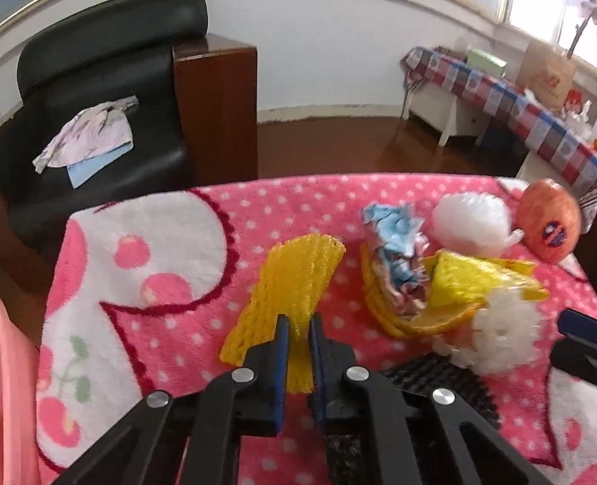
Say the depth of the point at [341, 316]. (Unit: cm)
about 15.9 centimeters
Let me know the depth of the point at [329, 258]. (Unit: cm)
about 13.1 centimeters
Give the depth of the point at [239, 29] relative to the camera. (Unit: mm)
about 959 millimeters
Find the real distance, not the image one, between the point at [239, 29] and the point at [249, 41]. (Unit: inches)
about 3.3 inches
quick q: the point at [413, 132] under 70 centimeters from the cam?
no
